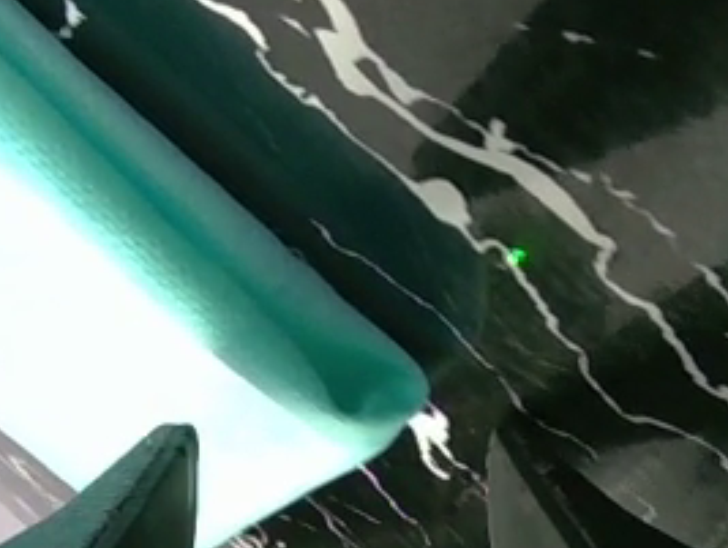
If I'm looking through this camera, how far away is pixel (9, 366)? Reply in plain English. About 0.261 m from the camera.
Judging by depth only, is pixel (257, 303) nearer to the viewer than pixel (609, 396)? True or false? False.
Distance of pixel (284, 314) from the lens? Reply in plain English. The depth is 0.146 m.
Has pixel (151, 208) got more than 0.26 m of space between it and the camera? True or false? False.
